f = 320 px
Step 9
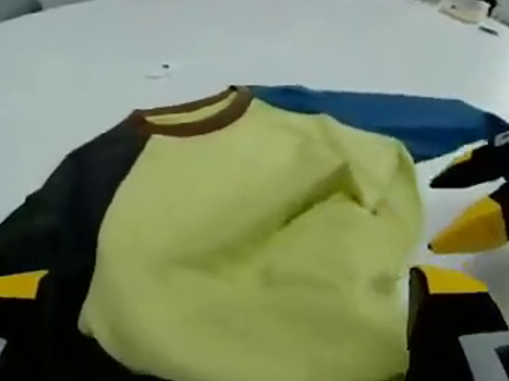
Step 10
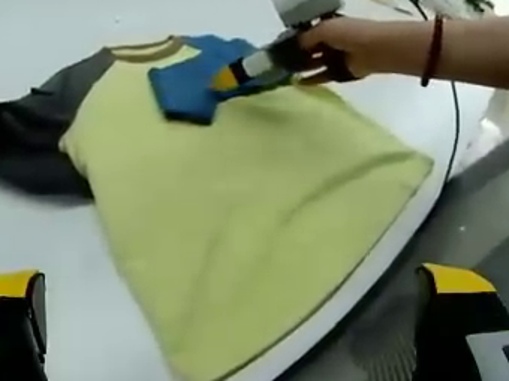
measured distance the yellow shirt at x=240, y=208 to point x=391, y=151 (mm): 218
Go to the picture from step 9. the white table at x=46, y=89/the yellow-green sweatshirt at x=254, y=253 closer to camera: yellow-green sweatshirt
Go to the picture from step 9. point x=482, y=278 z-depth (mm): 202
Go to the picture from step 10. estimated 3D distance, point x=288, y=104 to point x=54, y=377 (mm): 386
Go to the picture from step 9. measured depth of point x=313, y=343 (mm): 144
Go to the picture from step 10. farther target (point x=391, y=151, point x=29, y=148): point x=391, y=151
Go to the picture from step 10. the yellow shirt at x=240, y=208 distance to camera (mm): 273
